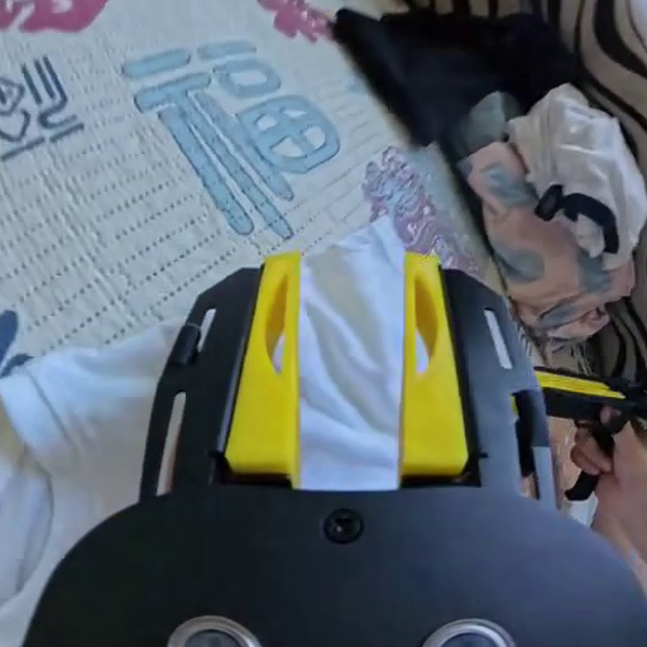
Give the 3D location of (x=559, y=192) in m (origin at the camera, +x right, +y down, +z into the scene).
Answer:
(0.294, -0.151, 0.358)

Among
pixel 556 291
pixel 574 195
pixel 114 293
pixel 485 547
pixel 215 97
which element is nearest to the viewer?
pixel 485 547

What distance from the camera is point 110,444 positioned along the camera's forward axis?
0.18m

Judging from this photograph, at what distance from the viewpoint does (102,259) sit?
19.3 centimetres

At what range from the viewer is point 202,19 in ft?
0.86

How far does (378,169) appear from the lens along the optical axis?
34.9cm

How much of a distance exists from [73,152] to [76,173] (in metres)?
0.02

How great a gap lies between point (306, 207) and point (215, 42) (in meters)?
0.20

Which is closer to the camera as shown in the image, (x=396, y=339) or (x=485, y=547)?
(x=485, y=547)

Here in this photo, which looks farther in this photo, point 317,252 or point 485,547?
point 317,252

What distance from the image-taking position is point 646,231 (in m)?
0.40

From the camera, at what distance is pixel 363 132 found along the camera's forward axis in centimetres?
35.0

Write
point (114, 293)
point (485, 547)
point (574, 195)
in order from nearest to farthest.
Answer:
1. point (485, 547)
2. point (114, 293)
3. point (574, 195)

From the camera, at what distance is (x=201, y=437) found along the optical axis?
0.07 m

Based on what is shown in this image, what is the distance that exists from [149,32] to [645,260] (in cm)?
72.1

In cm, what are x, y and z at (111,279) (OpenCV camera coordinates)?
(-12.8, -2.1, 19.5)

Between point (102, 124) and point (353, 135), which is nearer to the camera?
point (102, 124)

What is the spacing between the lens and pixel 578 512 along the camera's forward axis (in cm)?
42.5

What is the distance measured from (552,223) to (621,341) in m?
0.30

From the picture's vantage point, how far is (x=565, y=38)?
385 millimetres

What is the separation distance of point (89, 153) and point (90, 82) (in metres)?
0.07

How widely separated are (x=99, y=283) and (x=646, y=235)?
0.68 meters

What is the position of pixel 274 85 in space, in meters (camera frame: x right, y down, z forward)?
(-0.053, -0.230, 0.296)
